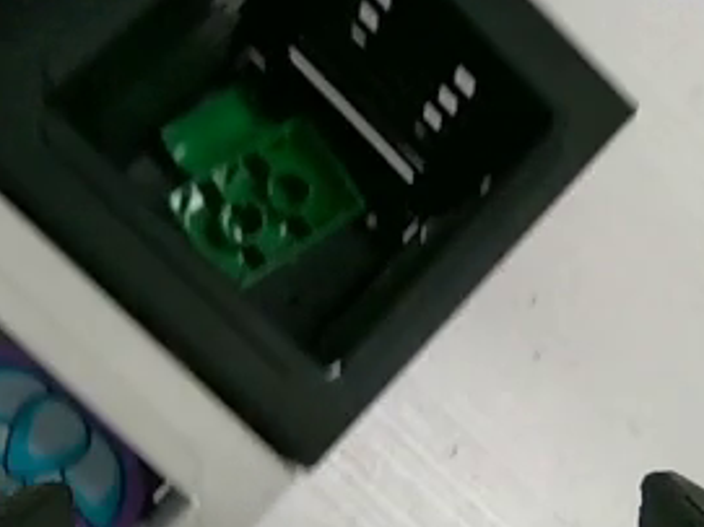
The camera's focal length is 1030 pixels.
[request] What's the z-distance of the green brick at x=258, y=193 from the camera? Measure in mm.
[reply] 297
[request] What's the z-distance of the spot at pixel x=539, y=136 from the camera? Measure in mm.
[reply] 226
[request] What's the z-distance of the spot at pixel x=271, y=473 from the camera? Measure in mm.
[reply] 195
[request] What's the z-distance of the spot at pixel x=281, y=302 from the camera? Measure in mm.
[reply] 304
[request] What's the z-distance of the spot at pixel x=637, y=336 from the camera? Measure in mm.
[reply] 360
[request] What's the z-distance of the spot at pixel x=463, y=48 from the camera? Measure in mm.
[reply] 228
